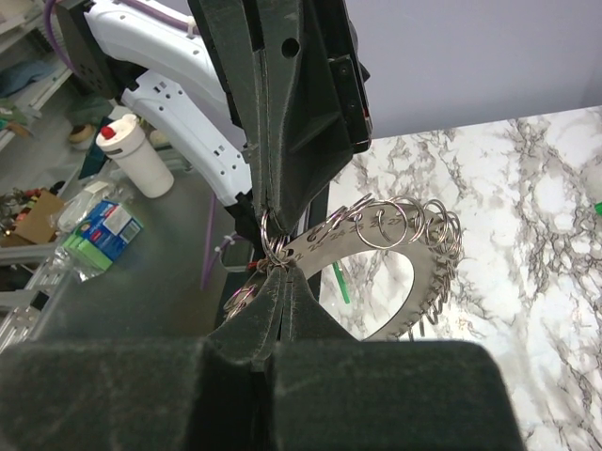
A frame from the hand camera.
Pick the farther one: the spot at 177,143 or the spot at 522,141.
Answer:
the spot at 522,141
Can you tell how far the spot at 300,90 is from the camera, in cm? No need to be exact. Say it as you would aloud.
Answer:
seventeen centimetres
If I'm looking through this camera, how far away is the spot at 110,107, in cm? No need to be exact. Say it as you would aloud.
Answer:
two hundred sixty centimetres
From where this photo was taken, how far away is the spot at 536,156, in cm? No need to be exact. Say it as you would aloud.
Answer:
sixty-one centimetres
